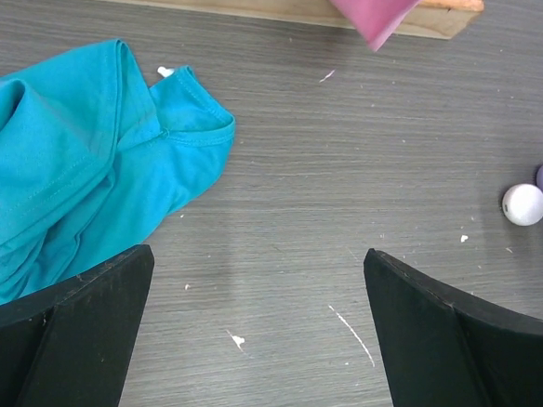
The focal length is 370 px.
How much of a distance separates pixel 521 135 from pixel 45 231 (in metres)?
0.539

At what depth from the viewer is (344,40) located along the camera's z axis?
419 millimetres

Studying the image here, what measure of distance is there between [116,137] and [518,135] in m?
0.472

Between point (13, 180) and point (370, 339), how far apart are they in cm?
34.2

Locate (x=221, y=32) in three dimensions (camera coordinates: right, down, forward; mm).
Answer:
(-52, -177, 380)

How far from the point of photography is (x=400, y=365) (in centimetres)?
11.1

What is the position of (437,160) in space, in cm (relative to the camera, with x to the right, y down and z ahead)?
(19.2, -5.0, 42.7)

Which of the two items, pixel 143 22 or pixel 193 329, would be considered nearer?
pixel 193 329

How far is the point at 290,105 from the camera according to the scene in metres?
0.388

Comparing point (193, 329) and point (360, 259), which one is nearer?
point (193, 329)

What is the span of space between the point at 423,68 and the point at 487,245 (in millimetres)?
223

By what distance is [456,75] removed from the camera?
0.455 metres

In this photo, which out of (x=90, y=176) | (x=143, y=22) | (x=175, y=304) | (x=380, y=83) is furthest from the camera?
(x=380, y=83)

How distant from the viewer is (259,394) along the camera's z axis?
1.090ft

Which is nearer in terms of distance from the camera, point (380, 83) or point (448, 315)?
point (448, 315)

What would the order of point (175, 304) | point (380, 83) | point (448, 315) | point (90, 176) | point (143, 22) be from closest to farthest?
1. point (448, 315)
2. point (90, 176)
3. point (175, 304)
4. point (143, 22)
5. point (380, 83)

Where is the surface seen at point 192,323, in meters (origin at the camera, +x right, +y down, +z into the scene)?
(-0.072, 0.109, 0.327)

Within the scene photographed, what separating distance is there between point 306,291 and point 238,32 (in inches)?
10.92

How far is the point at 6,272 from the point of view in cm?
26.4

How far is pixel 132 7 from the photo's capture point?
358 millimetres

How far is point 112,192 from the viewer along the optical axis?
0.302 m

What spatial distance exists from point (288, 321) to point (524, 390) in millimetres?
302

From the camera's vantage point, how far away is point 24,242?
24.8 cm
